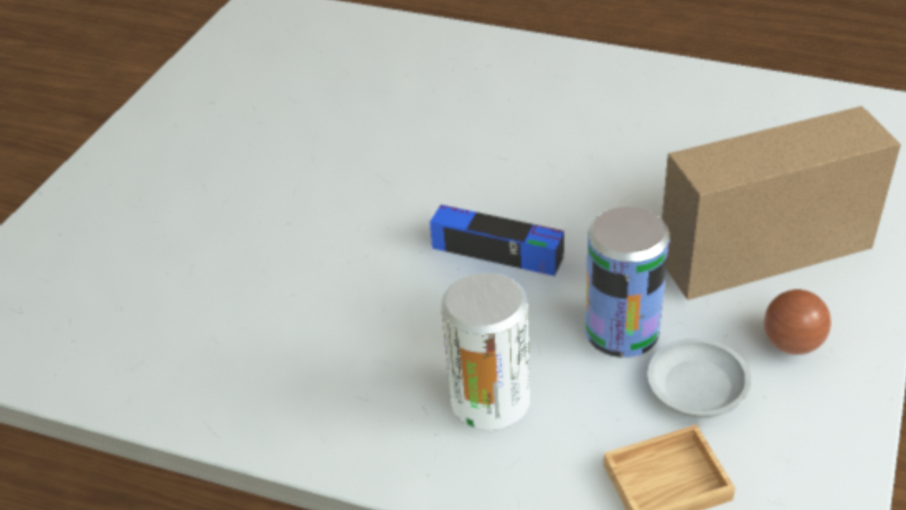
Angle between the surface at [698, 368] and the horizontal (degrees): 1 degree
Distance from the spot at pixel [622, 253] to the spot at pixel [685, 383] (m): 0.14m
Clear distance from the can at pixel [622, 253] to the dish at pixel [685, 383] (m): 0.01m
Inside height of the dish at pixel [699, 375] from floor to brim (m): 0.01m
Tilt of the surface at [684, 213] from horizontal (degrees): 90 degrees
